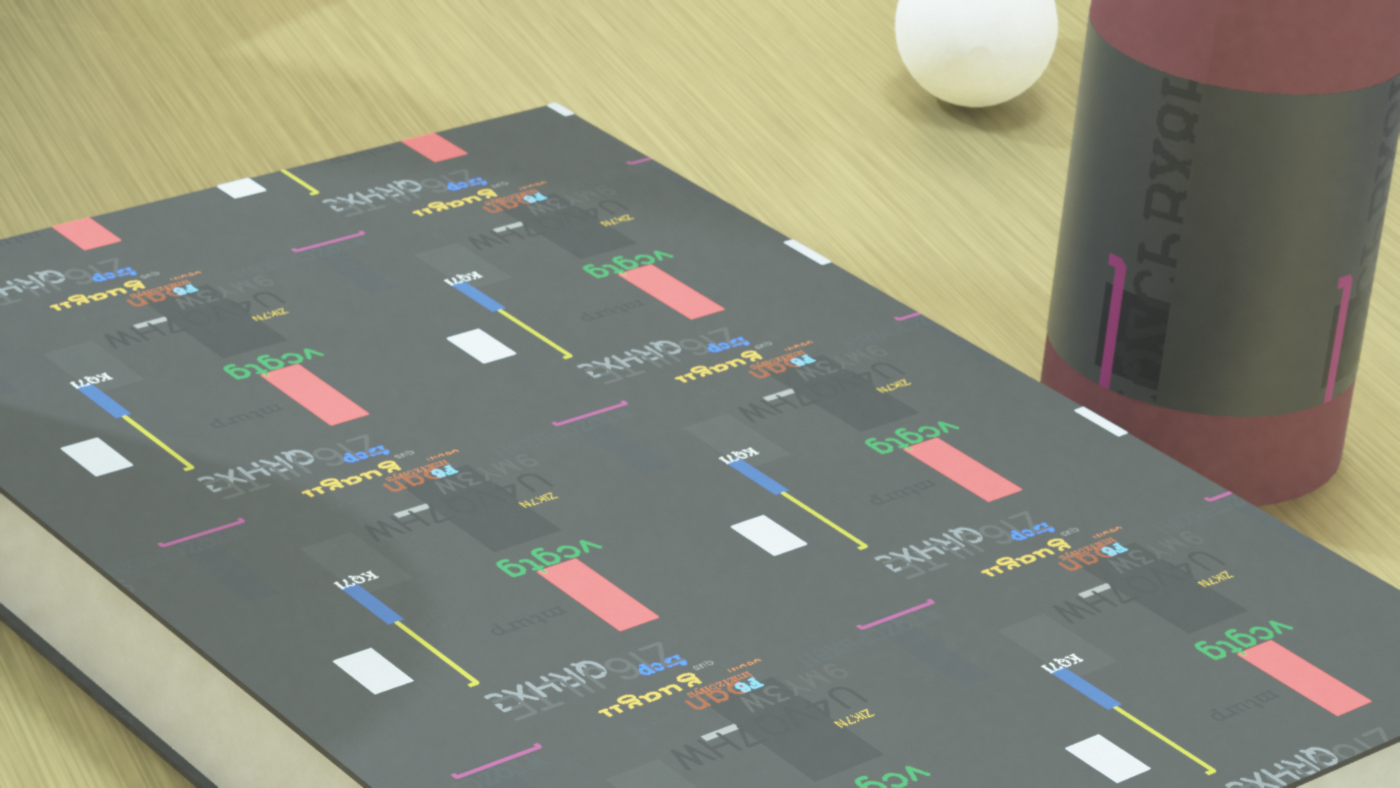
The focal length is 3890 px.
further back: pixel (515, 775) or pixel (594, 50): pixel (594, 50)
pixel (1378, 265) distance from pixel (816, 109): 104 mm
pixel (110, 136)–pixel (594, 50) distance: 95 mm
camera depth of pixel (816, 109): 682 mm
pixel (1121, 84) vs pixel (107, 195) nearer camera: pixel (1121, 84)
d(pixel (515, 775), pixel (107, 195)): 207 mm
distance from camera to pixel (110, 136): 648 mm
